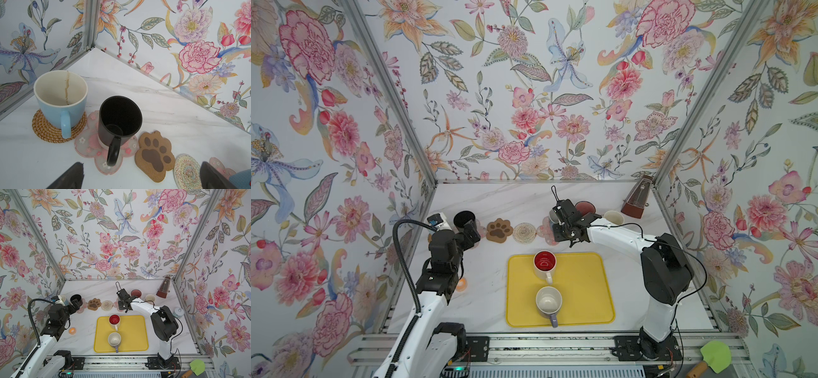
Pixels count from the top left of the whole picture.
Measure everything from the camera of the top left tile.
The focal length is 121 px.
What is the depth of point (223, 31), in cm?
42.1
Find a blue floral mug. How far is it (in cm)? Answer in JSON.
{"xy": [250, 183], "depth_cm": 27.6}
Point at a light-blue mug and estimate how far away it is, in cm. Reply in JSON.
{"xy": [55, 111], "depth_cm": 20.2}
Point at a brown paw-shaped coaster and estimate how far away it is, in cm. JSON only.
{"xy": [154, 157], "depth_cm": 32.5}
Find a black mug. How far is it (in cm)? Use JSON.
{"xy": [120, 117], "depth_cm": 30.6}
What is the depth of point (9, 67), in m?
0.29
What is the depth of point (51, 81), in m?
0.24
